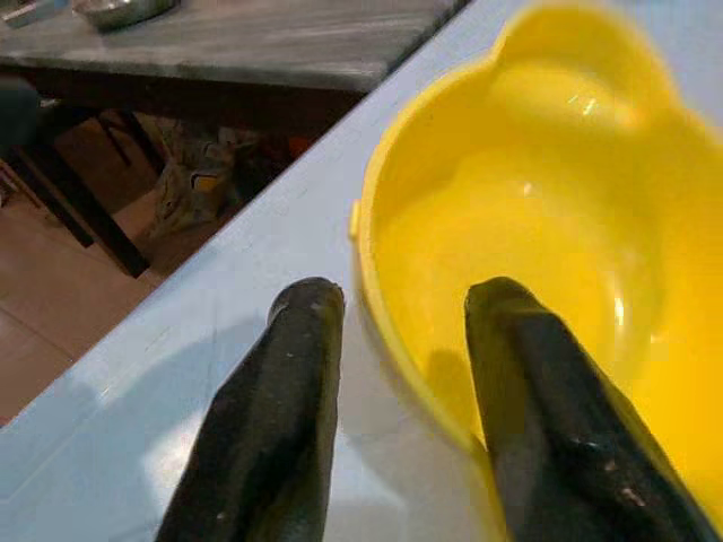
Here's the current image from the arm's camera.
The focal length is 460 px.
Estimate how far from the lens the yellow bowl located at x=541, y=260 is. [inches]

6.3 in.

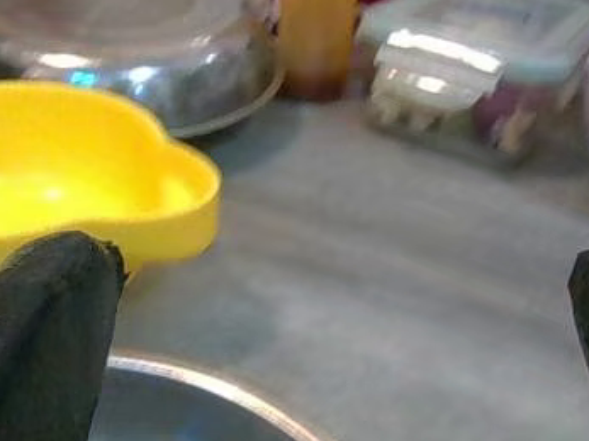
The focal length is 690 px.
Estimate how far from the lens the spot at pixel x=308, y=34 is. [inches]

14.9 in.

